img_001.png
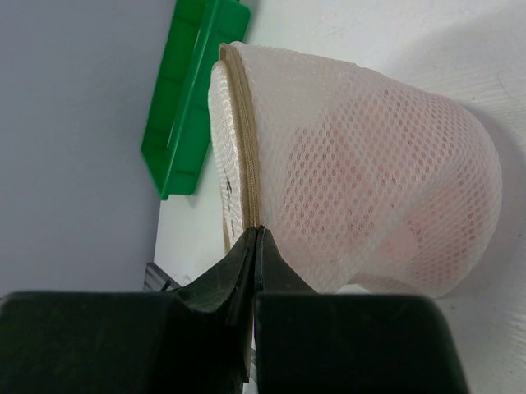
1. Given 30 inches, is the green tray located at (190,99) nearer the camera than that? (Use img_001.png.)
yes
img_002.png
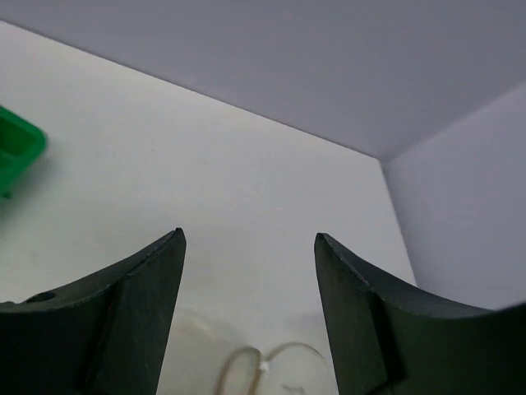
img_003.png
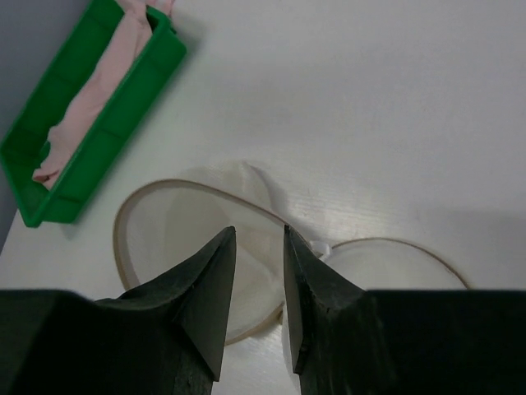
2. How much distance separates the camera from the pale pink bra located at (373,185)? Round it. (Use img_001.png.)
7 inches
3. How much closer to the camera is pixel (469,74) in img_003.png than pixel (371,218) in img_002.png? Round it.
18 inches
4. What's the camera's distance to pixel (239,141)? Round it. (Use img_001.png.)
6 inches
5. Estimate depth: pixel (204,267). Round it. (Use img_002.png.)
18 inches
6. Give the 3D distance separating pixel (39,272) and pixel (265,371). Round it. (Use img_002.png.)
12 inches
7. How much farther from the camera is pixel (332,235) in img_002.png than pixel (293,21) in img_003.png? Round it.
9 inches
